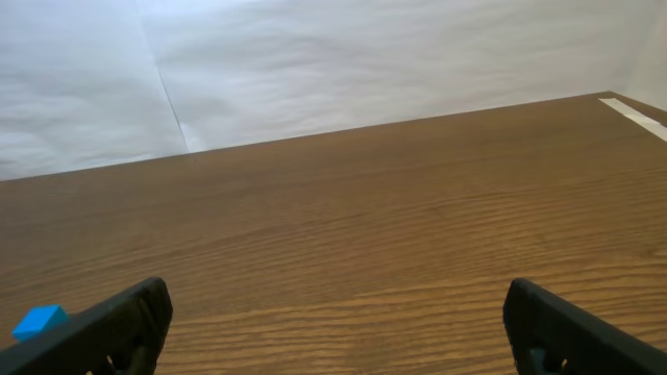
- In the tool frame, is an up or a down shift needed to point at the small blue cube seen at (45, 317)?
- down
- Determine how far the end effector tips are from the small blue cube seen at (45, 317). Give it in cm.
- 34.0 centimeters
